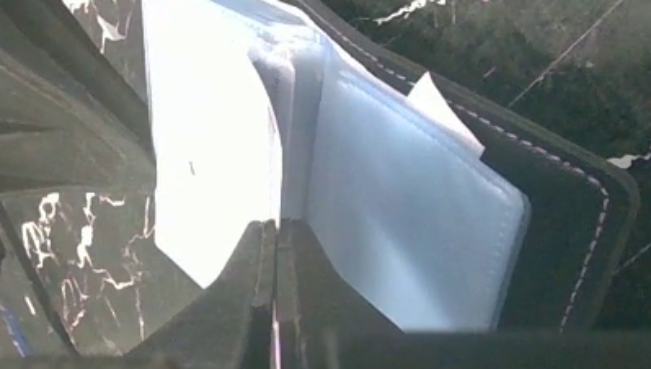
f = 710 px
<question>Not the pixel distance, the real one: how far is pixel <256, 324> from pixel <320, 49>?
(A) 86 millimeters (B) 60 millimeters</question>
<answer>A</answer>
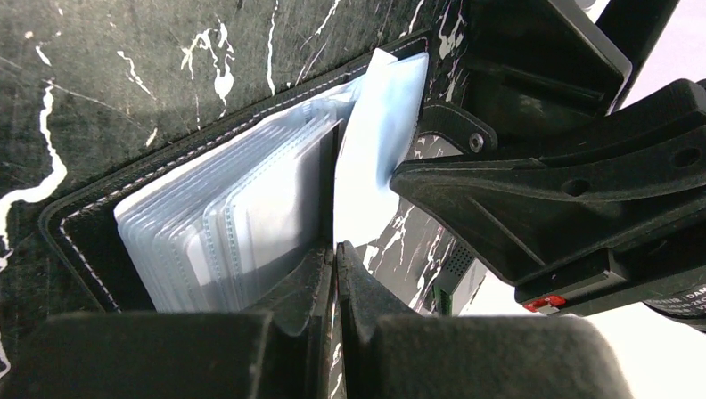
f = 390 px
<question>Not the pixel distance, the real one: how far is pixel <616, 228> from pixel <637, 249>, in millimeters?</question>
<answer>16 millimeters</answer>
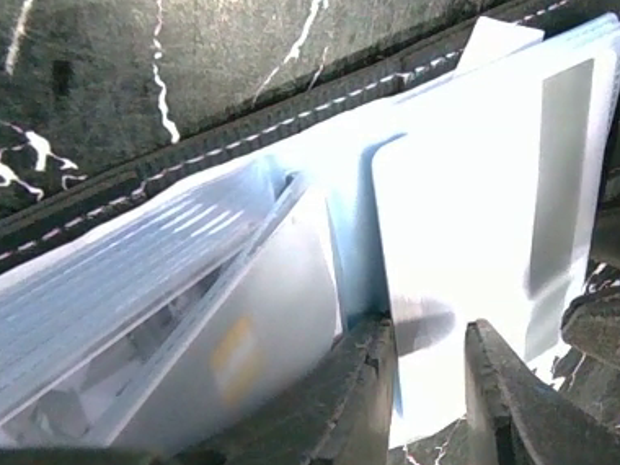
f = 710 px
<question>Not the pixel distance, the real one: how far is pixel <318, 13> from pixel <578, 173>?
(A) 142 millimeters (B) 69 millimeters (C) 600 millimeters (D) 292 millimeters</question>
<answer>B</answer>
